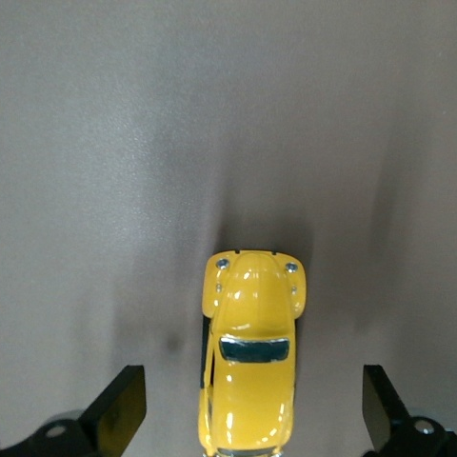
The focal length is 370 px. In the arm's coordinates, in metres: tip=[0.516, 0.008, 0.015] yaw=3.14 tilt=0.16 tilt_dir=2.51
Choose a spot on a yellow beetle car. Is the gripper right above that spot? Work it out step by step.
Yellow beetle car: at (251, 368)
Spot straight below the gripper: (254, 372)
Error right in the image ~ -0.002 m
Error up in the image ~ 0.006 m
Image right, in the arm's axes = (cos(yaw), sin(yaw)) = (cos(3.14), sin(3.14)) = (-1.000, 0.002)
Image up, in the arm's axes = (-sin(yaw), cos(yaw)) = (-0.002, -1.000)
Move = error right * image right + error up * image up = -0.002 * (-1.000, 0.002) + 0.006 * (-0.002, -1.000) = (0.002, -0.006) m
Goal = tip + move = (0.516, 0.008) + (0.002, -0.006) = (0.518, 0.002) m
Distance to move = sqrt(0.002**2 + (-0.006)**2) = 0.006 m
Lined up (within 0.02 m)? 0.006 < 0.02, so yes
